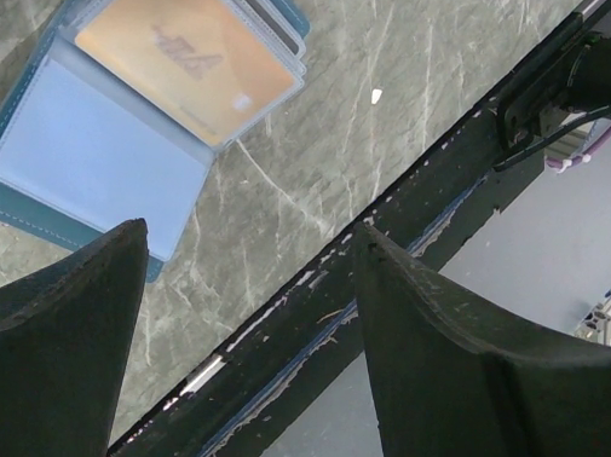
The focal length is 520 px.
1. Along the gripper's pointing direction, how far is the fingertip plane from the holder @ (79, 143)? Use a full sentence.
The along-axis distance from the fingertips to the holder @ (79, 143) works out to 61 millimeters.
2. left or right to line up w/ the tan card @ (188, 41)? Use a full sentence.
Horizontally, the tan card @ (188, 41) is offset from the gripper to the left.
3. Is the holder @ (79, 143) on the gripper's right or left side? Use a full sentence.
Aligning the TCP with the holder @ (79, 143) requires a shift to the left.
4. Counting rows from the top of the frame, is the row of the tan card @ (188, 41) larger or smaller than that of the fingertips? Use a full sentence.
The row number is smaller for the tan card @ (188, 41).
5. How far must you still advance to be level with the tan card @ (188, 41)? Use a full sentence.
The fingertips would draw level with the tan card @ (188, 41) after a forward move of 100 millimeters.
